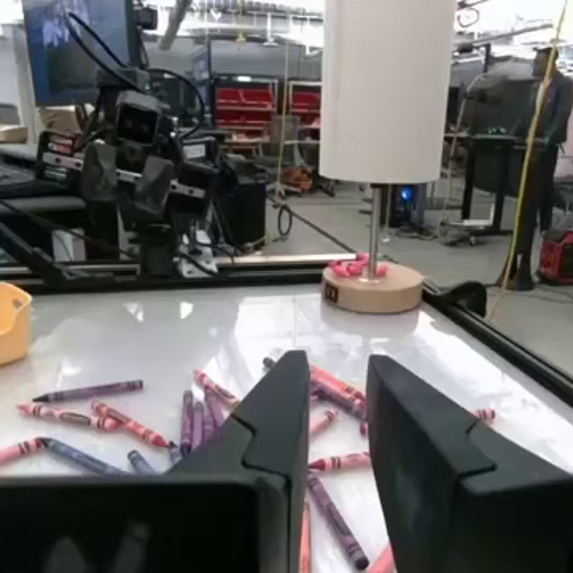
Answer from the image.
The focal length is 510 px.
If the picture were rotated 90 degrees to the right, would the purple crayon near 343,534 sit below or above the blue crayon near 59,448?
below
Which direction of camera yaw, right or left, would bring the blue crayon near 59,448 closer to the middle of the image?
left
If this image loads line by line from the top down, which of the blue crayon near 59,448 or the purple crayon near 343,534 appears on screen first?
the blue crayon
Scanning this photo from bottom to top, which do you reach first, the blue crayon near 59,448 or the purple crayon near 343,534?
the purple crayon
